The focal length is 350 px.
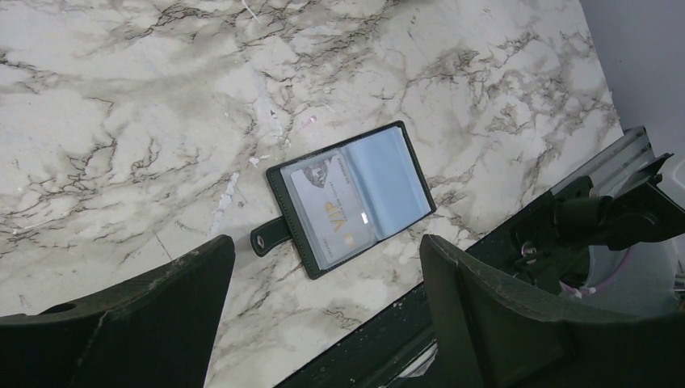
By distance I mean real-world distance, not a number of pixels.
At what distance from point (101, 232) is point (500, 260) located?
15.97 inches

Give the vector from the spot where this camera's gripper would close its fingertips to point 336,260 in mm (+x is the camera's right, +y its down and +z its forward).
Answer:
(-1, 37, 162)

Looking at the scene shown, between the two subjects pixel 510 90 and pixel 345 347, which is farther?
pixel 510 90

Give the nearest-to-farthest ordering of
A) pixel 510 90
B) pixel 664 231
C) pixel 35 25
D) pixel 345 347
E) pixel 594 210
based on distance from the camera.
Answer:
pixel 35 25, pixel 345 347, pixel 664 231, pixel 594 210, pixel 510 90

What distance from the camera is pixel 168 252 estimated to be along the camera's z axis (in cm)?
25.7

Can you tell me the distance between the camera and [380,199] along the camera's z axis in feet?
1.10

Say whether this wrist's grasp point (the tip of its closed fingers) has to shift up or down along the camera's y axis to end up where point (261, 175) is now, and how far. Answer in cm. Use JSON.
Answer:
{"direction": "up", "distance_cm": 3.8}

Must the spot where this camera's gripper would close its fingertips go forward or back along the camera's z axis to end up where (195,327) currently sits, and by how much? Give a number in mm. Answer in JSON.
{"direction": "back", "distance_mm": 40}

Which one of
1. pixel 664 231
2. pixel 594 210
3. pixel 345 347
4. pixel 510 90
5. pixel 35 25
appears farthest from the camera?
pixel 510 90

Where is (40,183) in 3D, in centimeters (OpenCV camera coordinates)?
(-19.9, -0.9, 22.6)

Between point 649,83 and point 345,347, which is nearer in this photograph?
point 345,347

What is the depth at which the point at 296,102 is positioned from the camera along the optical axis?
12.48 inches

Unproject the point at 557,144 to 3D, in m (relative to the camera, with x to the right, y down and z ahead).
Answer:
(0.308, -0.078, 0.505)

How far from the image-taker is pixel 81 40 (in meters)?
0.24

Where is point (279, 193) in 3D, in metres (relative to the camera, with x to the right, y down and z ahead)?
(-0.057, -0.004, 0.296)

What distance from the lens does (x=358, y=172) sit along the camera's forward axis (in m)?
0.33

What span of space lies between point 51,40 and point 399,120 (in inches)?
11.48

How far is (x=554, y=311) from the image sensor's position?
0.225 ft

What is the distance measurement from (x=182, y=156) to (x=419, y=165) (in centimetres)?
22.8

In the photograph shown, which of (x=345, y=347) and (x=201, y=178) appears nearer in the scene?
(x=201, y=178)

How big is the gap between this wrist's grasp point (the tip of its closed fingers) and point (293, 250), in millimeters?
160

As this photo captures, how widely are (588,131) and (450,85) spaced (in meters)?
0.29

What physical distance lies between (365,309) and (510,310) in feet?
0.88

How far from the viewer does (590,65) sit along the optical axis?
1.878 ft

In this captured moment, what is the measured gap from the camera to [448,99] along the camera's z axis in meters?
0.41

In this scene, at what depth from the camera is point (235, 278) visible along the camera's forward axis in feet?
0.91

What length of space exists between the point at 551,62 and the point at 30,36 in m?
0.60
